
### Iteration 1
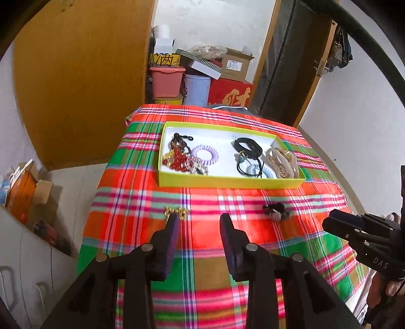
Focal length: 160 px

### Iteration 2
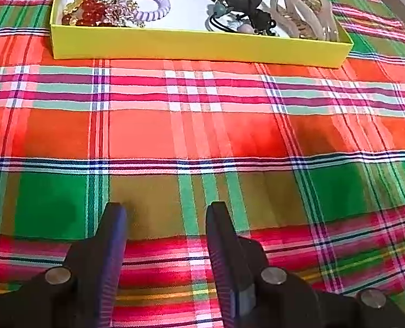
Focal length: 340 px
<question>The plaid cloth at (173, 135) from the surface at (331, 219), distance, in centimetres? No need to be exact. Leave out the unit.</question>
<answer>13</answer>
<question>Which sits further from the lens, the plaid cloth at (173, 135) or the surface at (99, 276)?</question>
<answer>plaid cloth at (173, 135)</answer>
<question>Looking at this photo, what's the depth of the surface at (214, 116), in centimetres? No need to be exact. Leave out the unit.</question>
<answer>25</answer>
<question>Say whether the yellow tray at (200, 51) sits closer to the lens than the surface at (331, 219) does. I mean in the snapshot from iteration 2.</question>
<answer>No.</answer>
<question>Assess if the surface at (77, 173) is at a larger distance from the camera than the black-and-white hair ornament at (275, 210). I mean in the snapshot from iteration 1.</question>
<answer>Yes.</answer>
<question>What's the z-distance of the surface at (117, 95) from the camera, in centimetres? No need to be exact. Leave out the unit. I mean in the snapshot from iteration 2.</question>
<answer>24</answer>
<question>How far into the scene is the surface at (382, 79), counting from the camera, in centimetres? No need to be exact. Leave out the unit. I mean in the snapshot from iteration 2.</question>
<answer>33</answer>
